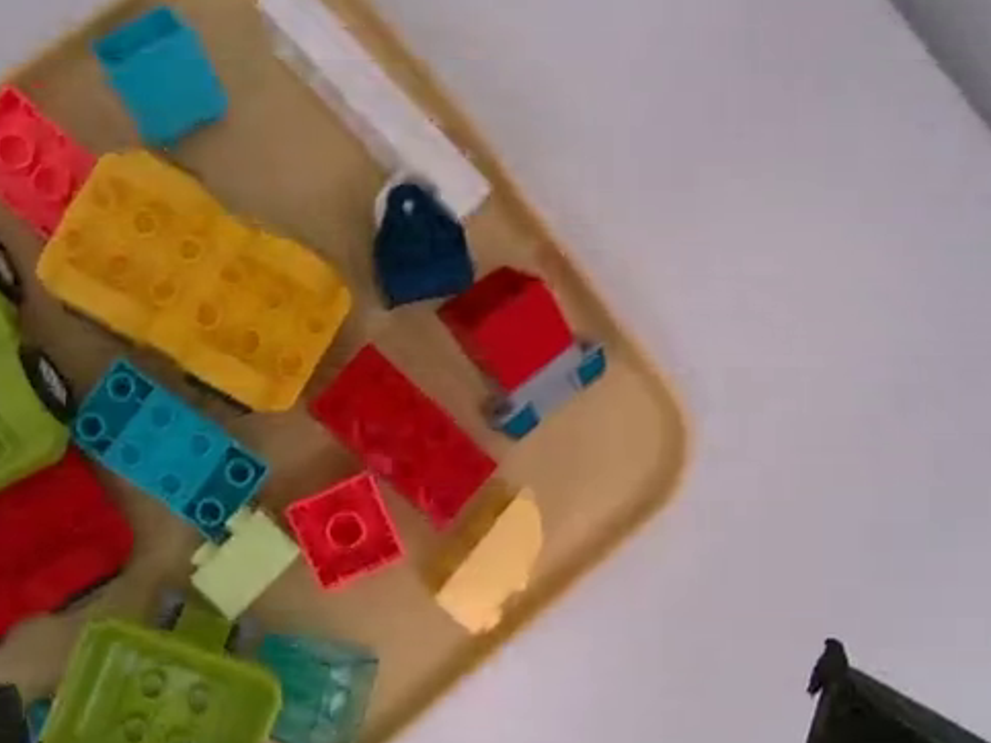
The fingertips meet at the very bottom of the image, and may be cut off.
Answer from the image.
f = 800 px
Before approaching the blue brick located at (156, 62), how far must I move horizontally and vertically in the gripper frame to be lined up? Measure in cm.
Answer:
Left 8.9 cm, up 6.5 cm.
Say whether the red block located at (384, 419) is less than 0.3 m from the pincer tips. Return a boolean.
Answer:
True
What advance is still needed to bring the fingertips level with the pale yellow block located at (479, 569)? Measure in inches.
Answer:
Approximately 6.0 in.
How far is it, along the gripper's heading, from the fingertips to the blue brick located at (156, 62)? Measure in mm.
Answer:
Approximately 227 mm.
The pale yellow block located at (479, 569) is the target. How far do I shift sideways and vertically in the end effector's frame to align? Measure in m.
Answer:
Right 0.020 m, down 0.090 m.
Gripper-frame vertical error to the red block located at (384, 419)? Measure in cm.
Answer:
Down 4.7 cm.
